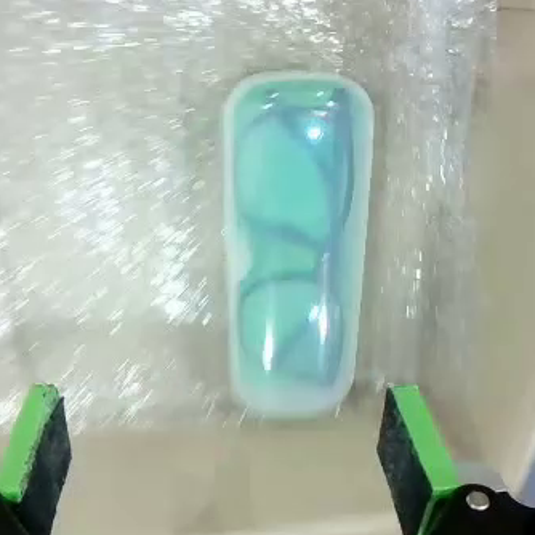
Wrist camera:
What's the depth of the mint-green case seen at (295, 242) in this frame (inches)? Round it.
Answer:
9 inches
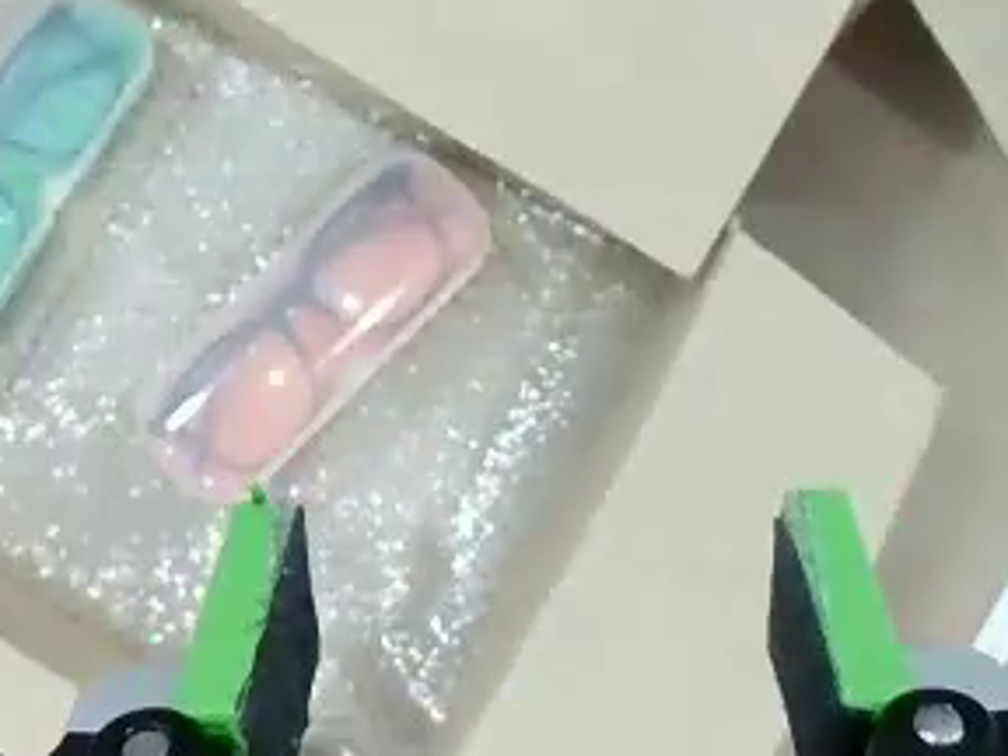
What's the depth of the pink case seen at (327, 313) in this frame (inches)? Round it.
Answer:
21 inches
